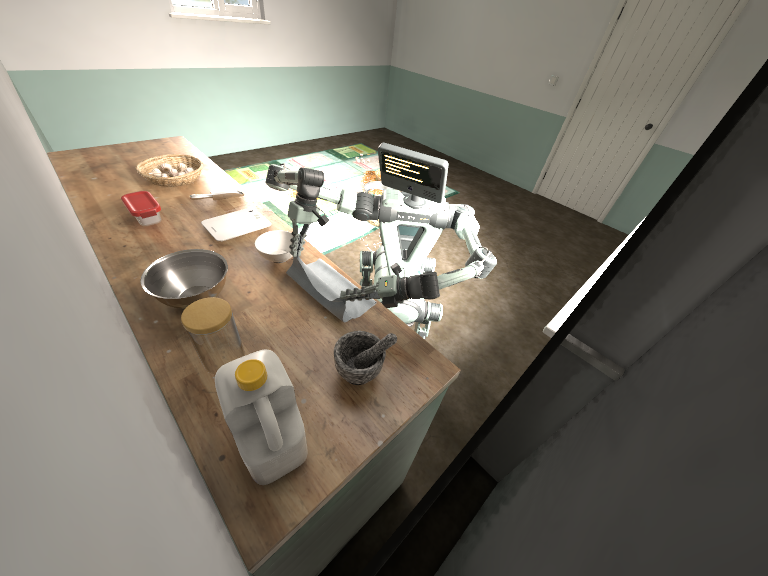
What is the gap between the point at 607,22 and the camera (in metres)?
2.985

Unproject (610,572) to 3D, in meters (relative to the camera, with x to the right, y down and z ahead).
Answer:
(0.227, 0.285, 0.314)

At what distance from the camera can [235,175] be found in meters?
3.550

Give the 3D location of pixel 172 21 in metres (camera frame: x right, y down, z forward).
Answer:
(-2.010, -2.533, 2.982)

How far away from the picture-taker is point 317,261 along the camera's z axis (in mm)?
1146

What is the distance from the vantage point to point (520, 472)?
1.168 metres

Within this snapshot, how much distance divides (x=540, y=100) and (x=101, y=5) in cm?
431.5

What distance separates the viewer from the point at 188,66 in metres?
3.243

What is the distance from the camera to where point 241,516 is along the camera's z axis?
1.923 feet

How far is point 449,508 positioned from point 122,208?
1.893 m

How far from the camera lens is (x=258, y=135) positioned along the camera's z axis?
4108 millimetres

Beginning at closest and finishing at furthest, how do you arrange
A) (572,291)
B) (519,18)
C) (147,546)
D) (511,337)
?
1. (147,546)
2. (511,337)
3. (572,291)
4. (519,18)

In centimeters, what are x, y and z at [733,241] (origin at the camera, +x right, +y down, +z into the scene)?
(67.5, -9.0, 60.6)

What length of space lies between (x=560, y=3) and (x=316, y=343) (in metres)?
4.278

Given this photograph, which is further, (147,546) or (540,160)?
(540,160)

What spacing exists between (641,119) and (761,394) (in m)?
3.947

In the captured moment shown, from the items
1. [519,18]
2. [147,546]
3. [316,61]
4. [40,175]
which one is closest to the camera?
[147,546]

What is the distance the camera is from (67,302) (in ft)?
1.166

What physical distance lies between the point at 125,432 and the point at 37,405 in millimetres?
159

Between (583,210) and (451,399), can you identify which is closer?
(451,399)

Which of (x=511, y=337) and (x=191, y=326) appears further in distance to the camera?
(x=511, y=337)

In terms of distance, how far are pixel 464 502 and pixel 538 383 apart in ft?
2.484

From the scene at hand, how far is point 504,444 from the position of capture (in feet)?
4.463
